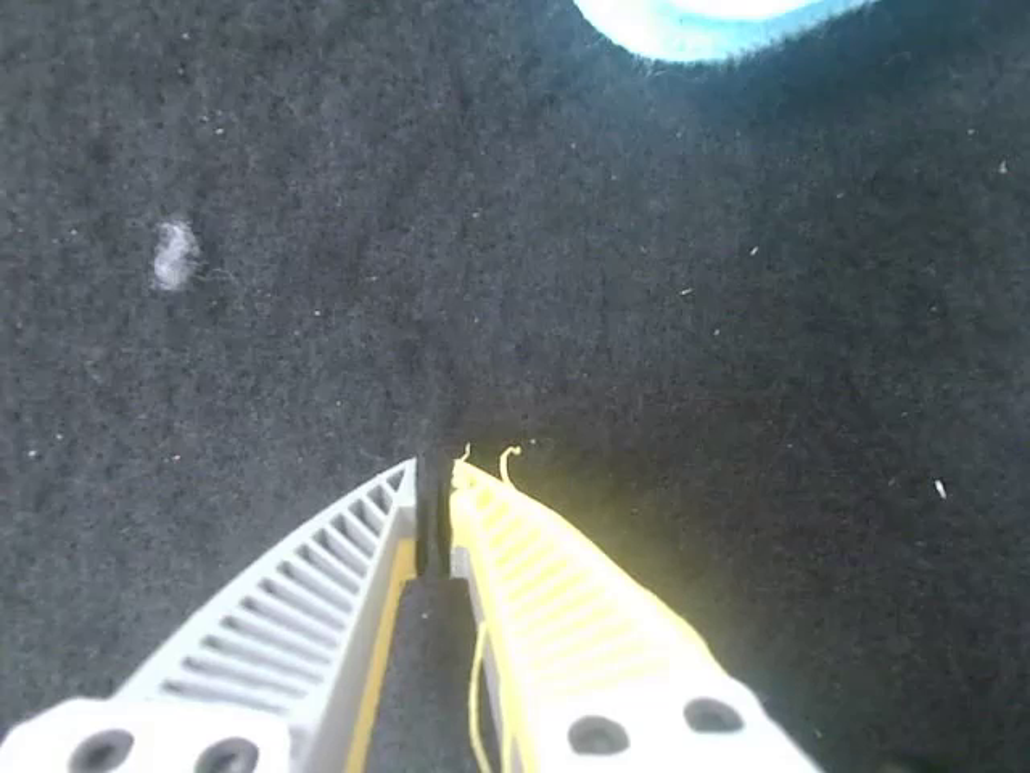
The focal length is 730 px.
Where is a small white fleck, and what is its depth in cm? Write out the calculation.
Position in the image: (174, 252)
Edge pixels: (170, 290), (183, 220)
Size in pixels = sqrt((183 - 170)^2 + (290 - 220)^2) = 71 px
Real size: about 1.5 cm
Depth = focal length * real size / size in pixels = 730 * 1.5 / 71 = 15.4 cm
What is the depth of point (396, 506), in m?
0.11
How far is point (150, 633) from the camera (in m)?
0.14
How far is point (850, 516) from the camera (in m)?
0.14
